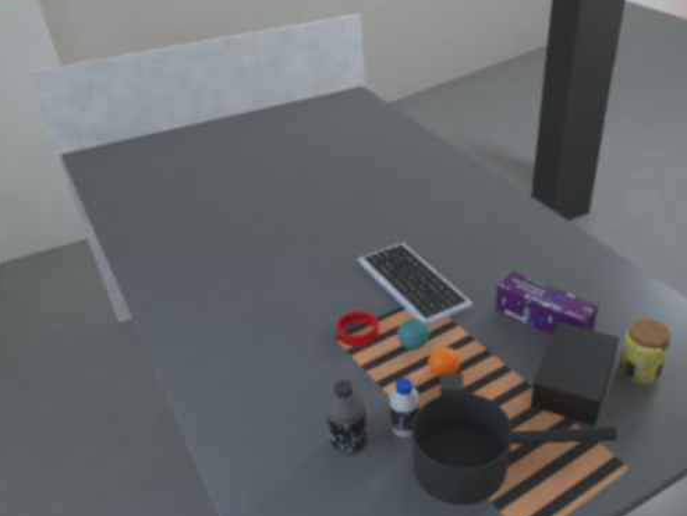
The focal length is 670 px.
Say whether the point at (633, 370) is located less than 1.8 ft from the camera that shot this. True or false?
False

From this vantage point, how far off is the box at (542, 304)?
4.6 ft

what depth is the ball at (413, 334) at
4.5 ft

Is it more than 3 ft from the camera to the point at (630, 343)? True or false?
True

